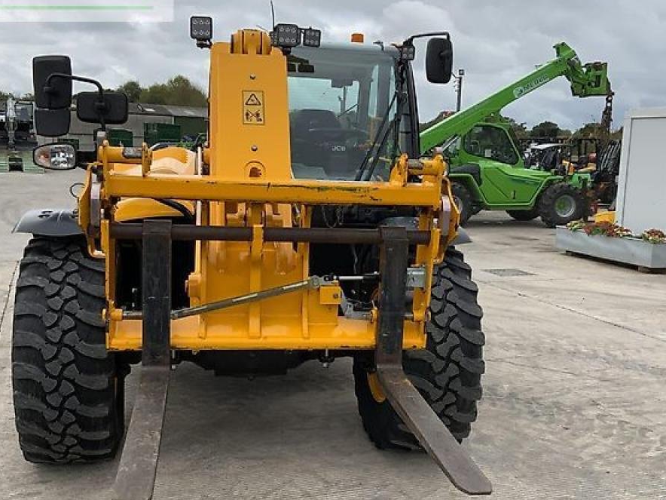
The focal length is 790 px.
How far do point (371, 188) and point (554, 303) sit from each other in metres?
5.38

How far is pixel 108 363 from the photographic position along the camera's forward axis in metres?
3.43

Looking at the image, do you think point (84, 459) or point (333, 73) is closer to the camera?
point (84, 459)

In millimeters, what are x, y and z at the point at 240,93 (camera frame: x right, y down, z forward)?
(-446, -757, 3845)

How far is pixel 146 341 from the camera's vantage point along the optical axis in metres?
3.26

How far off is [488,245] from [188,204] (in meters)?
9.94

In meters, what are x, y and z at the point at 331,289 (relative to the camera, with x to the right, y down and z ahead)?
(0.00, 0.18, 3.46)

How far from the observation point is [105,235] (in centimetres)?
315

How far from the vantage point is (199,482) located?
3.54 metres

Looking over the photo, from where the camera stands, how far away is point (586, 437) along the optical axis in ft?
14.1

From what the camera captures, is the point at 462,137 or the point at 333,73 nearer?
the point at 333,73

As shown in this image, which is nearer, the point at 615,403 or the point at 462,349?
the point at 462,349

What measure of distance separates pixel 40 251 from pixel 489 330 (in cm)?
413

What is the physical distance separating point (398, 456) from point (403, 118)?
6.49 feet

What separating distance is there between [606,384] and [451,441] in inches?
104

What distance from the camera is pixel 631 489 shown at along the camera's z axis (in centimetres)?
366

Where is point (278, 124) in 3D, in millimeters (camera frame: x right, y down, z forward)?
(-263, -601, 3823)

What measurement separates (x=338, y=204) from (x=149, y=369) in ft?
3.42

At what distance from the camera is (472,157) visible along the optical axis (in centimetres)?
1549

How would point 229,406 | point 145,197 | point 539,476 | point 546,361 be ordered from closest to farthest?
point 145,197 → point 539,476 → point 229,406 → point 546,361

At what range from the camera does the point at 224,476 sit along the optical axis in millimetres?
3613

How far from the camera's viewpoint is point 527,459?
397 cm

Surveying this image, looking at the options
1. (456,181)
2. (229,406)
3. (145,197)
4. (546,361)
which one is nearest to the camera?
(145,197)
